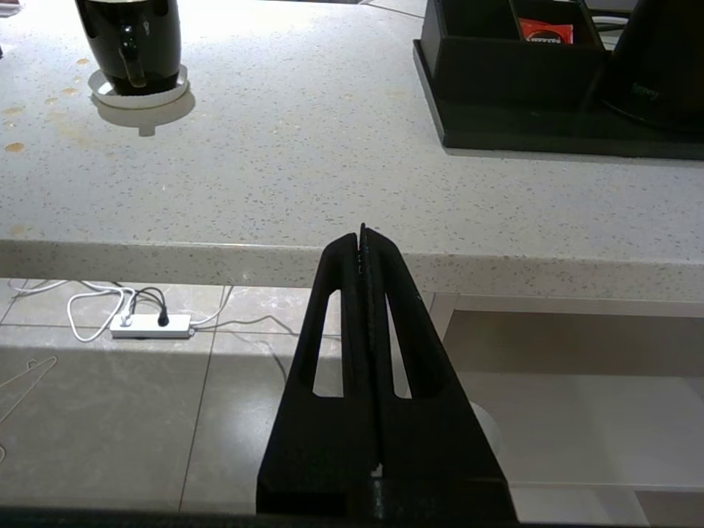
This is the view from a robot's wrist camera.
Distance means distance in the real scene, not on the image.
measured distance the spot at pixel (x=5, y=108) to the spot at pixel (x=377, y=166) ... 362 millimetres
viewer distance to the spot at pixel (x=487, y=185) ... 382 millimetres
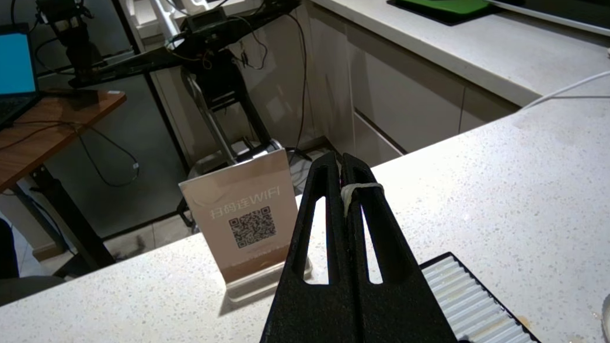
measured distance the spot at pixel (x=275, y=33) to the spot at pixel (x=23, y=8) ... 858 millimetres
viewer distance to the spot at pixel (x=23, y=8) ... 1257 millimetres
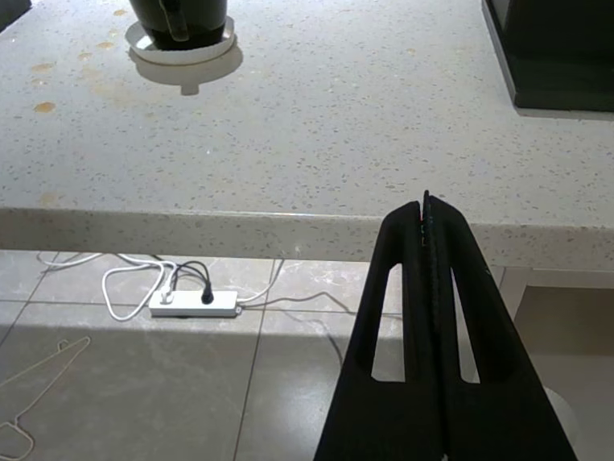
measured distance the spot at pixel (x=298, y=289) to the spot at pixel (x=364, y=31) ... 916 millimetres
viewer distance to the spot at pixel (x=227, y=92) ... 435 millimetres
